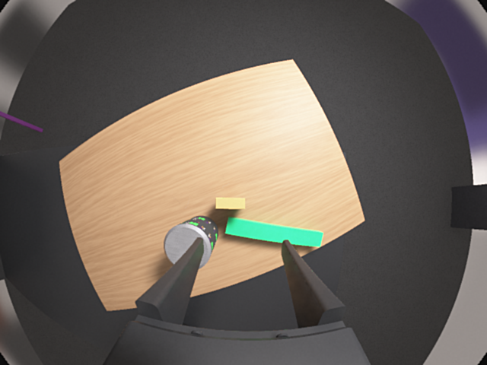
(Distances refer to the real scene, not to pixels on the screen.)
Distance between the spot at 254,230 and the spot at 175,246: 15.1 centimetres
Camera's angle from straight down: 5°
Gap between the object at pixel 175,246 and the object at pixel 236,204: 2.8 centimetres
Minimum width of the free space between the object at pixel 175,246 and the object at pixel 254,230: 1.4 centimetres
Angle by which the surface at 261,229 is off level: 0°
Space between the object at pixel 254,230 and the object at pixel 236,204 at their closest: 1.8 centimetres
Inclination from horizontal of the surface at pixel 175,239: 0°
